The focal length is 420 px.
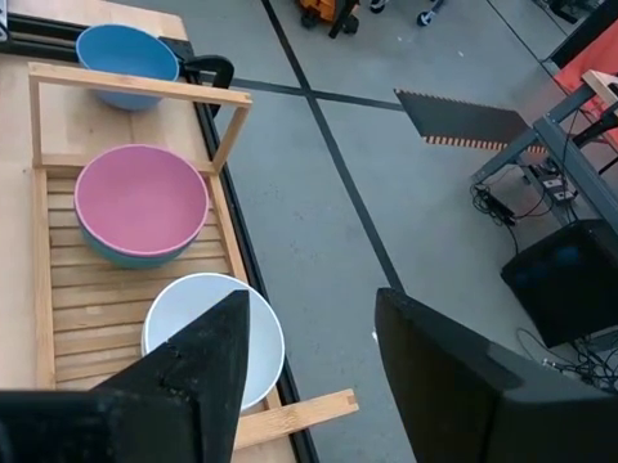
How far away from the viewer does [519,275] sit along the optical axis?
7.402 ft

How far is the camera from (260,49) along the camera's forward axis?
2453 mm

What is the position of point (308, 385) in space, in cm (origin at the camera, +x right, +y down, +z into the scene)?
(-0.7, 53.6, 144.5)

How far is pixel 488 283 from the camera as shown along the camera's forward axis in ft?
7.30

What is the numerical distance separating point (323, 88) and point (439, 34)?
6.368 feet

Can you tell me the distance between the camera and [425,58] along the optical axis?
3.42 meters

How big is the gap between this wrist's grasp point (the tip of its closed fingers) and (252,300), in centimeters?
34.4

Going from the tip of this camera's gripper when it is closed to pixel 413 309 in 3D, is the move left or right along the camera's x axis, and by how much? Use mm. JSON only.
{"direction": "right", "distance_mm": 22}

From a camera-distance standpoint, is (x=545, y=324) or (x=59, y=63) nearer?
(x=59, y=63)

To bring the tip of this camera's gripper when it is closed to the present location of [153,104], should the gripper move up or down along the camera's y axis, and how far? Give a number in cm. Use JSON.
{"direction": "up", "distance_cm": 22.2}

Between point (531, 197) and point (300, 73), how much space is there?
65.98 inches

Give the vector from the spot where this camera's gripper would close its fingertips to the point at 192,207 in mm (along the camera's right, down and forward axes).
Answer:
(-145, -49, 391)

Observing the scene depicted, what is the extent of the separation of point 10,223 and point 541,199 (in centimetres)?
290.6

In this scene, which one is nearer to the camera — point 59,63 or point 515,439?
point 515,439

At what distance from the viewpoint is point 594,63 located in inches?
171.32

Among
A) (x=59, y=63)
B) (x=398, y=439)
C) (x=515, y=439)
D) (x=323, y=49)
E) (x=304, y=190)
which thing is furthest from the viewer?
(x=323, y=49)

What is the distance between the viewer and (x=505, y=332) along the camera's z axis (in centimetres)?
208.2

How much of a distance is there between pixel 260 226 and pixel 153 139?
3.608 ft

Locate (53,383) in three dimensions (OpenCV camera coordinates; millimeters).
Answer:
(-256, 153, 389)

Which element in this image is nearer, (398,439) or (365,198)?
(398,439)

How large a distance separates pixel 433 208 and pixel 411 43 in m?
1.79

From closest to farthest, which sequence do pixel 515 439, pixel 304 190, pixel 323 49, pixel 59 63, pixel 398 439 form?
1. pixel 515 439
2. pixel 59 63
3. pixel 398 439
4. pixel 304 190
5. pixel 323 49

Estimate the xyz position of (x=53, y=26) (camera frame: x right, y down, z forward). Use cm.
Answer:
(-41.4, -33.3, 63.1)

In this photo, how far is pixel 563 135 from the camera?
232.2 cm

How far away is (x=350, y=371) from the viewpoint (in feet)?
5.12

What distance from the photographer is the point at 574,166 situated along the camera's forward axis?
7.409ft

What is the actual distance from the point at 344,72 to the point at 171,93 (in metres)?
2.46
